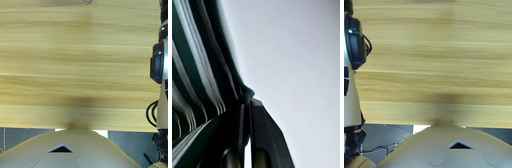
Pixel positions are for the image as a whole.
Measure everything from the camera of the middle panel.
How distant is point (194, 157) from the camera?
0.05 m

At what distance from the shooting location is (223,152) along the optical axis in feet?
0.17

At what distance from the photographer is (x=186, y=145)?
56 millimetres

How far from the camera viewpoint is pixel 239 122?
0.06 m

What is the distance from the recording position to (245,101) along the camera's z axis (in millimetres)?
81

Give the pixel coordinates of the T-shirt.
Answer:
[177, 70]

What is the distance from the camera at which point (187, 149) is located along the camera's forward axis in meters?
0.05
